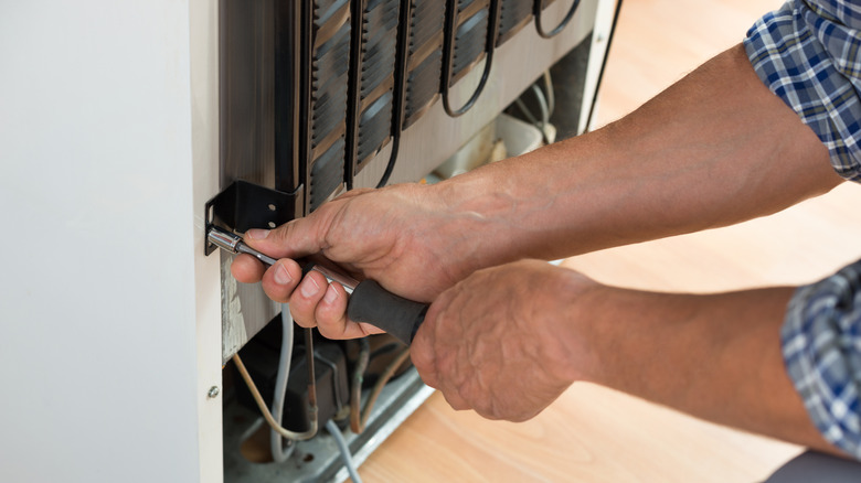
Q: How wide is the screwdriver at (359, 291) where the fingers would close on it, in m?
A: 0.028
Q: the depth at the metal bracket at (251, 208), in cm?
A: 106.3
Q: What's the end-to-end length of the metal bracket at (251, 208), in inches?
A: 2.8
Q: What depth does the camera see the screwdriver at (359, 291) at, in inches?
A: 43.0
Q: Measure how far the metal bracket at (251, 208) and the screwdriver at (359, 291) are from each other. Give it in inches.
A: 4.0
